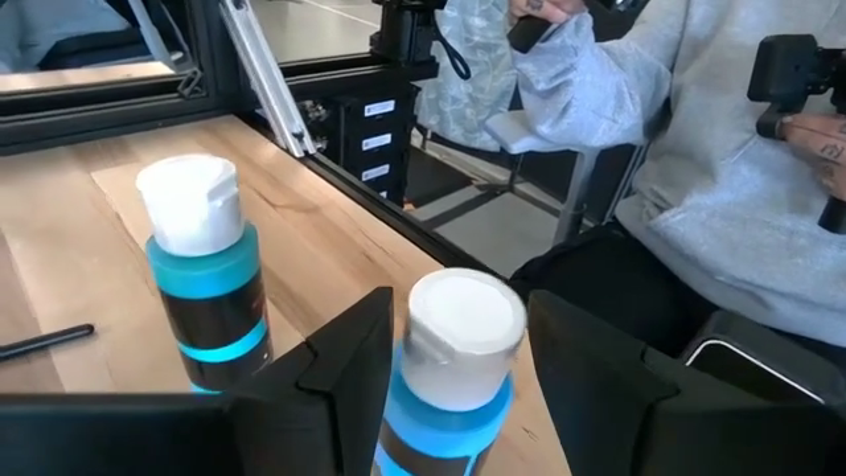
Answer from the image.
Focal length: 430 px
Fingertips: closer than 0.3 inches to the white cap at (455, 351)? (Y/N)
N.
